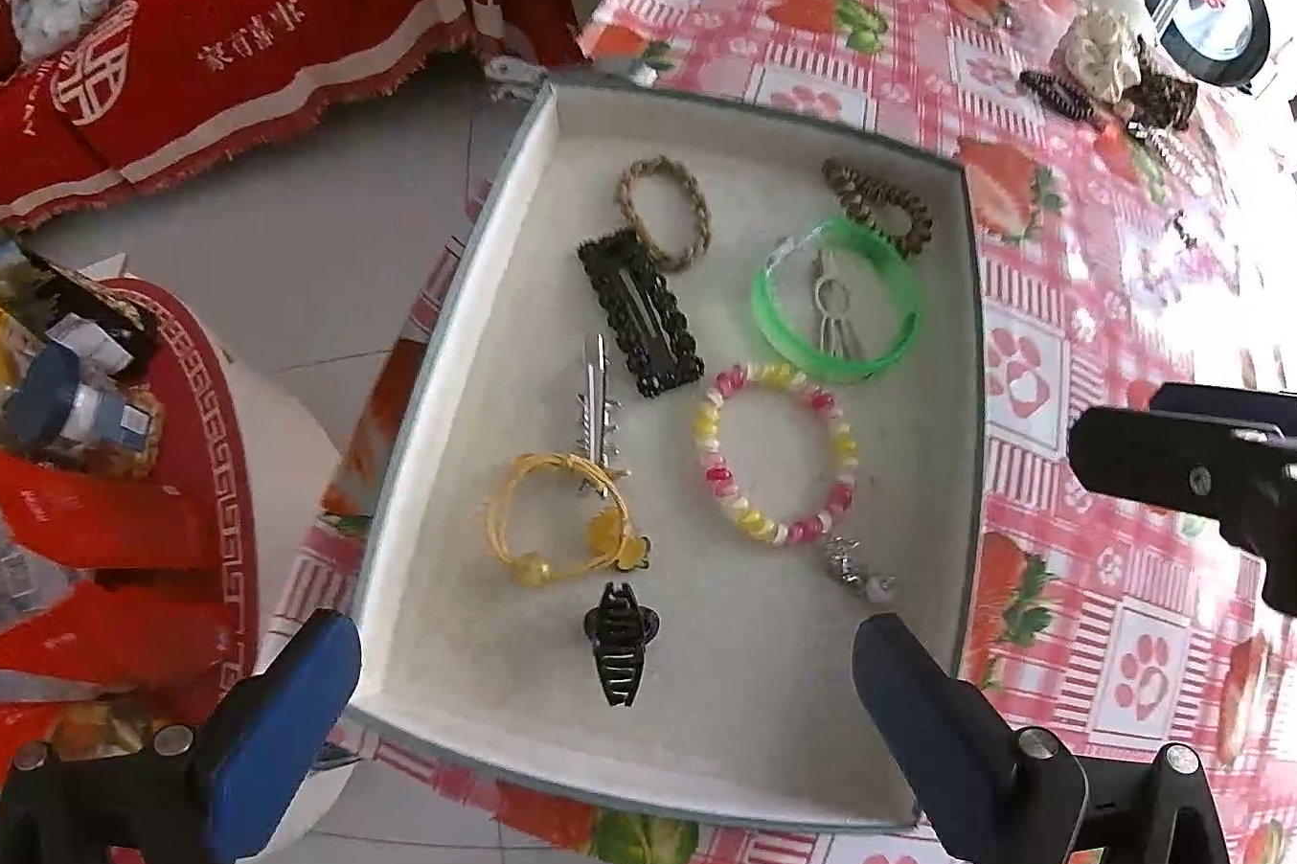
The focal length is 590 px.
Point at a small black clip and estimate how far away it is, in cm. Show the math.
Location: (616, 626)
Edges: (601, 684), (632, 590)
Span in the image = √((632 - 601)² + (684 - 590)²) = 99 px
True span ≈ 3.4 cm
Depth = focal length × true span / span in the image = 590 × 3.4 / 99 = 20.3 cm
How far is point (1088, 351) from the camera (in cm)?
23.0
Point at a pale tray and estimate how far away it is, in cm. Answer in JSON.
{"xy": [743, 726], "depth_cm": 19.5}
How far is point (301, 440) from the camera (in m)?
0.606
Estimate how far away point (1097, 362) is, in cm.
22.8
